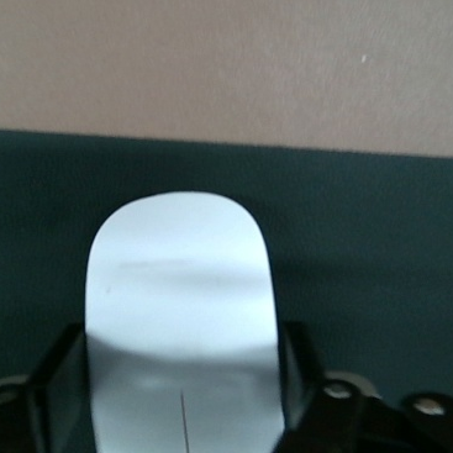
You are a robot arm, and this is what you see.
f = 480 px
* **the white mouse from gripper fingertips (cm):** 2.9
